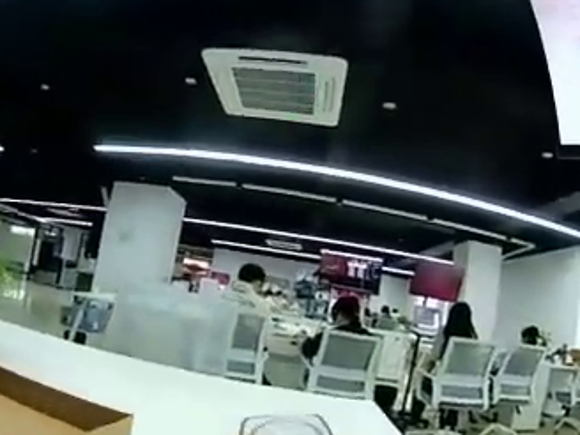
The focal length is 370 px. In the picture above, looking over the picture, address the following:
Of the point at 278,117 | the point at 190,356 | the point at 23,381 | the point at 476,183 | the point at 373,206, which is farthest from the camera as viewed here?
the point at 373,206

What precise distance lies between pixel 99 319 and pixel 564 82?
15.700ft

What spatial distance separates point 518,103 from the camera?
7.550ft

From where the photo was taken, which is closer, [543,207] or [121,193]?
[543,207]

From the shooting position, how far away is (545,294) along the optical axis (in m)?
4.174

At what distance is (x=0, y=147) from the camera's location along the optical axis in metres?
3.818

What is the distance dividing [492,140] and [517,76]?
865mm

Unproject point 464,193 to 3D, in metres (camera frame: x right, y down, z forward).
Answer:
(1.980, -0.329, 3.939)

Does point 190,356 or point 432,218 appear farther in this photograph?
point 432,218

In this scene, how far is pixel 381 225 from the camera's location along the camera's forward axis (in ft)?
15.349

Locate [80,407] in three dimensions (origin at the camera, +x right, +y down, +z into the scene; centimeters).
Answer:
(-26.3, 22.8, 36.6)

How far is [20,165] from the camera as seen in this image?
13.733 feet

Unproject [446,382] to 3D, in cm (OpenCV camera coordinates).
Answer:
(116.1, 115.6, 234.6)

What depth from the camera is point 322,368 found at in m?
2.486

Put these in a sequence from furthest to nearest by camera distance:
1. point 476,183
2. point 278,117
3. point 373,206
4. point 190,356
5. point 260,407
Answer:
point 373,206 > point 476,183 > point 278,117 > point 190,356 > point 260,407

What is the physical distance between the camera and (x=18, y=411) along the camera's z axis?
12.80 inches

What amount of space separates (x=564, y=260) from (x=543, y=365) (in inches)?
73.84

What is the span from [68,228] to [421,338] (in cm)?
446.7

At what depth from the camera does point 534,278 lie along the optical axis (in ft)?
14.540

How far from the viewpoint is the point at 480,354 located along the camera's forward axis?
234.7 cm

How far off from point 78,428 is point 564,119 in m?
0.759

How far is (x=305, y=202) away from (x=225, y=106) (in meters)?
1.892

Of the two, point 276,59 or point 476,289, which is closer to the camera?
point 276,59
